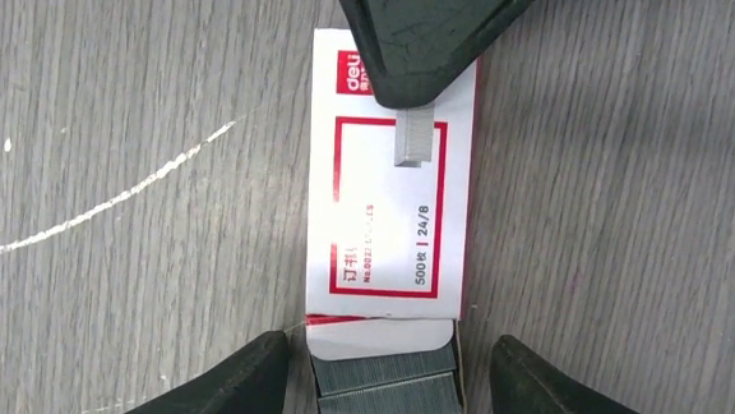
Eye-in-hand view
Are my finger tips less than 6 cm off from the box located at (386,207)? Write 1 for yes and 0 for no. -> 1
